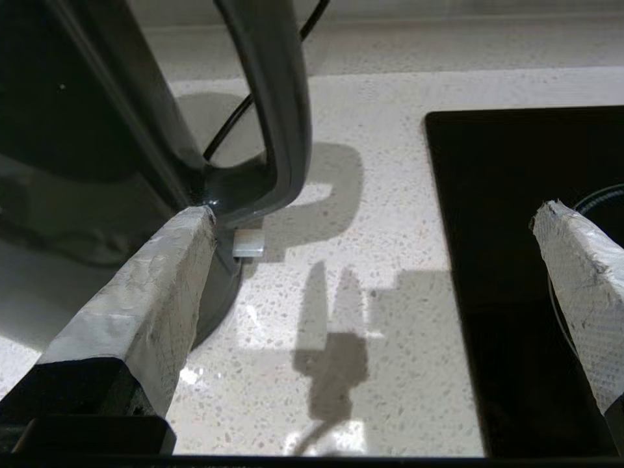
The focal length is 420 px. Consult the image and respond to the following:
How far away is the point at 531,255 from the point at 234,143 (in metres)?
0.242

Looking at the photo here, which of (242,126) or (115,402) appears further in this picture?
(242,126)

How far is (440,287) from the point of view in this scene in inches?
11.06

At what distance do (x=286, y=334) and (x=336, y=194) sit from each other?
0.112 m

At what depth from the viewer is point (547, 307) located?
0.266m

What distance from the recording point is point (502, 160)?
1.067 feet

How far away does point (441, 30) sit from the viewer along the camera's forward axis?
0.359 metres

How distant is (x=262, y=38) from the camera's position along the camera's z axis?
0.421 feet

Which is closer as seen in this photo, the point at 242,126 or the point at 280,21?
the point at 280,21

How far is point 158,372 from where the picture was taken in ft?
0.277

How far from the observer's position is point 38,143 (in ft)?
0.456

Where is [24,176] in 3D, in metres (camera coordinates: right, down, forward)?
(-0.094, -0.019, 0.143)

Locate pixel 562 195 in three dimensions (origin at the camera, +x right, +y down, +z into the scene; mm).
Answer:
(191, -29, 307)

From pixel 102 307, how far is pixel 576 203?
1.075 ft

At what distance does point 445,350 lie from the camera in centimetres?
26.2

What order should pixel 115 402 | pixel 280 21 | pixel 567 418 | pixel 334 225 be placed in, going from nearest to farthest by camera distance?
pixel 115 402 → pixel 280 21 → pixel 567 418 → pixel 334 225

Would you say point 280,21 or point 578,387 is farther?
point 578,387

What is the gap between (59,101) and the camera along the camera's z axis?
134mm

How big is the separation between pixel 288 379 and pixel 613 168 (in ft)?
0.973

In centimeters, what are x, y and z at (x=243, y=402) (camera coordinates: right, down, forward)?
(-4.1, 10.1, 25.4)

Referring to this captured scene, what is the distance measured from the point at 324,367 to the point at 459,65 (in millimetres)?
290

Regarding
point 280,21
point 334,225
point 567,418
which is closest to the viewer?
point 280,21
